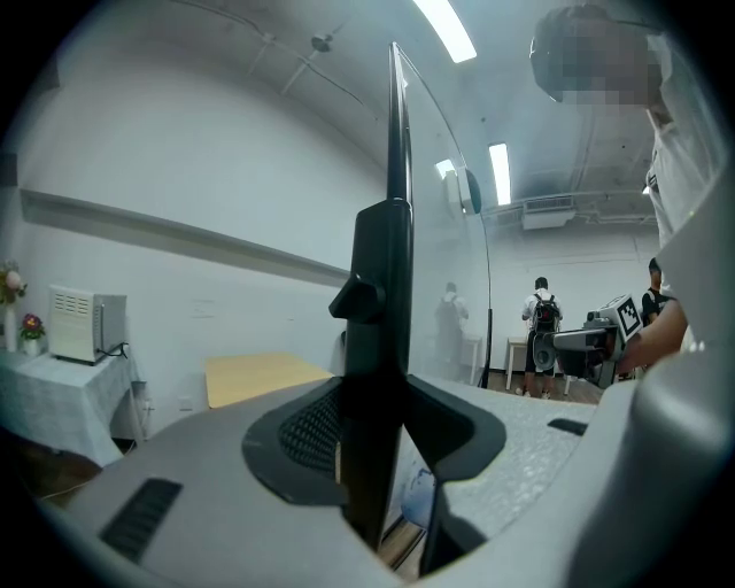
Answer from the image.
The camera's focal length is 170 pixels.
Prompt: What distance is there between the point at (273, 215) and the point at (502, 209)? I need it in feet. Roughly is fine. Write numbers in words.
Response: twelve feet

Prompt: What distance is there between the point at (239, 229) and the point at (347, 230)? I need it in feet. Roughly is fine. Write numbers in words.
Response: three feet

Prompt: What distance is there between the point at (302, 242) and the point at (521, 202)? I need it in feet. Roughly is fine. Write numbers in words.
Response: eleven feet

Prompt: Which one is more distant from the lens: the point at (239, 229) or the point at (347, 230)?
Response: the point at (347, 230)

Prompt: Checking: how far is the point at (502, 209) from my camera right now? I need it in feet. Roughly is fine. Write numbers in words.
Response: nine feet

